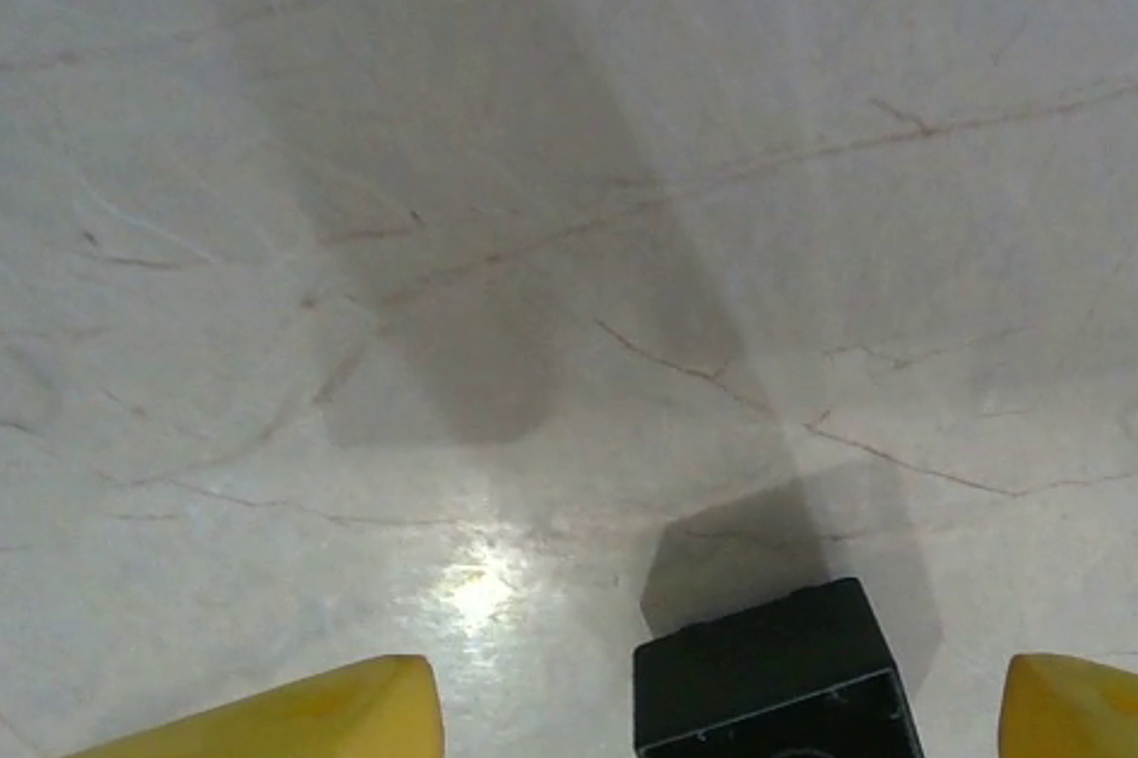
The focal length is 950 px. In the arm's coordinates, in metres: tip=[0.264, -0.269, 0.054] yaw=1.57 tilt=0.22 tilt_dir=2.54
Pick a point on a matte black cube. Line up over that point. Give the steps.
Matte black cube: pixel (775, 737)
Where the gripper would land: (683, 543)
Gap right in the image ≈ 0.008 m
Gap up in the image ≈ -0.014 m
Image right, in the arm's axes = (cos(yaw), sin(yaw)) = (cos(1.57), sin(1.57)) = (0.001, 1.000)
Image up, in the arm's axes = (-sin(yaw), cos(yaw)) = (-1.000, 0.001)
Move = gap right × image right + gap up × image up = 0.008 × (0.001, 1.000) + (-0.014) × (-1.000, 0.001) = (0.014, 0.008) m
Goal = tip + move = (0.264, -0.269) + (0.014, 0.008) = (0.278, -0.261) m
Length of the move = √(0.014² + 0.008²) = 0.016 m
Lined up before the move (within 0.02 m)? 0.016 < 0.02, so yes
